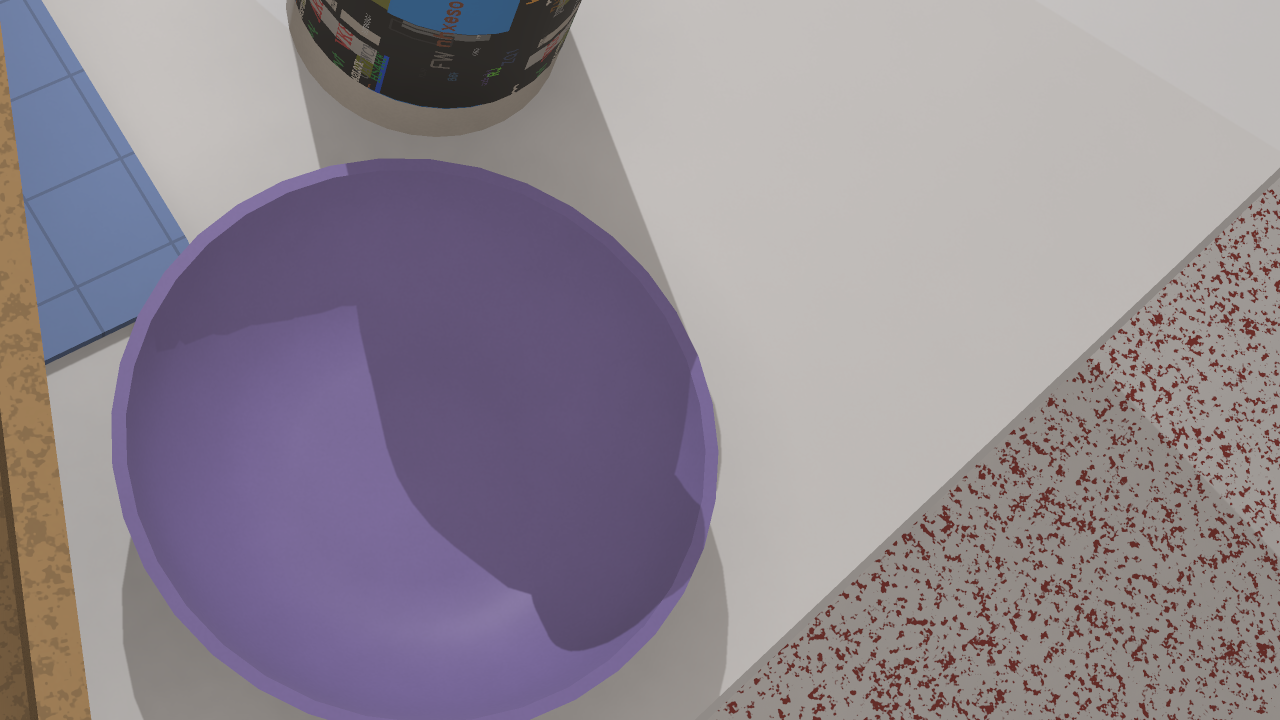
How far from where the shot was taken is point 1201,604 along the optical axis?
146.8 cm

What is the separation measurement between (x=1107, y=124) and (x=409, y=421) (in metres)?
0.210

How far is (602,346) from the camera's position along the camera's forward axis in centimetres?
50.0

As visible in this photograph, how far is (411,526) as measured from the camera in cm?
48.5

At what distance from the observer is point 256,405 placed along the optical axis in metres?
0.485

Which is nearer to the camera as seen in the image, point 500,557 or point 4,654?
point 4,654

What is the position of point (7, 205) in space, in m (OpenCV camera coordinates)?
(-0.092, -0.023, 0.314)

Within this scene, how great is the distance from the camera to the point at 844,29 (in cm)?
56.6

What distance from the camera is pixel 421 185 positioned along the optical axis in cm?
49.1

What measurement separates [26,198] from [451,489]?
118 mm

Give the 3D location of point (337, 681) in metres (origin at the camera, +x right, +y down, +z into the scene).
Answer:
(-0.064, 0.068, 0.456)

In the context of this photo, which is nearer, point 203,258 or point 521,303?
point 203,258

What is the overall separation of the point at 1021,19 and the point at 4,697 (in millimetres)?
314

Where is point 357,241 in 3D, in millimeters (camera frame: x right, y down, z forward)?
(-65, -27, 495)

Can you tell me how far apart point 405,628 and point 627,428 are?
0.225ft

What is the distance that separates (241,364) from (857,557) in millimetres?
151

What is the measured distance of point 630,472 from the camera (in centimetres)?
49.3

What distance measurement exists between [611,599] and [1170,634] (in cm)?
105.1

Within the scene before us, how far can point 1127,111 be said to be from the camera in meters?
0.578

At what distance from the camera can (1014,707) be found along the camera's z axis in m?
1.408
